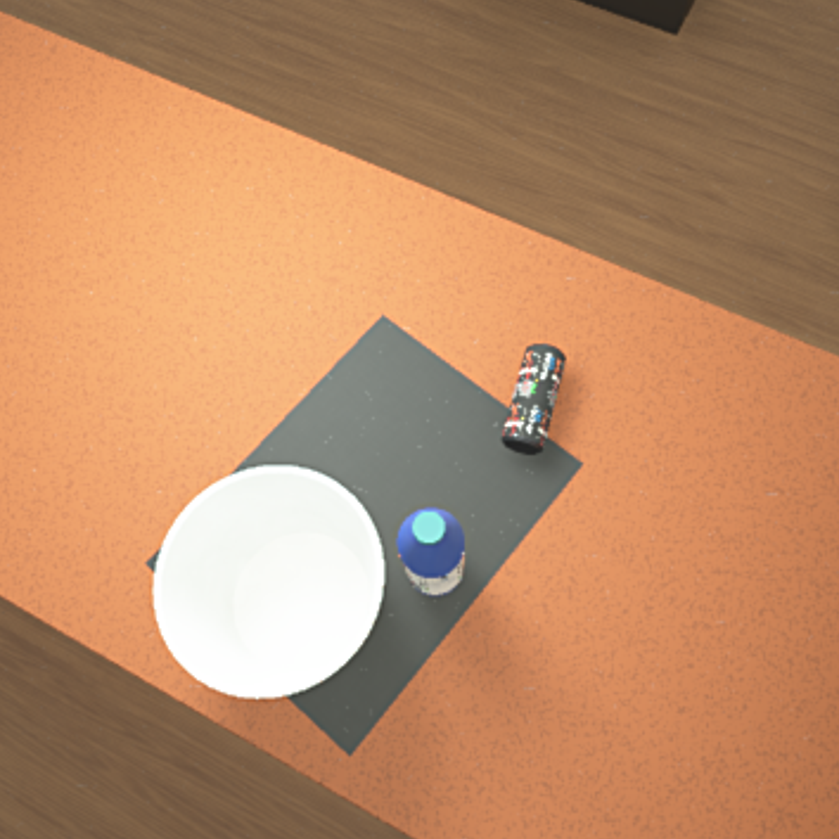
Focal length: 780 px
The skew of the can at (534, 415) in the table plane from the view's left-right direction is 73°.
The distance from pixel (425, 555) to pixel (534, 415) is 26.0cm.
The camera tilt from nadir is 21°.
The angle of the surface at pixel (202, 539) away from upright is 8°.
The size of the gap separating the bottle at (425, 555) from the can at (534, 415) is 13.5cm.
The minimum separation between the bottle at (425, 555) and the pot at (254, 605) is 1.8cm.
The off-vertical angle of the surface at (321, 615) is 90°.
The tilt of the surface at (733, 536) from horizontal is 0°.
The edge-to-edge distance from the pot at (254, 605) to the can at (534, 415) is 21.0cm.
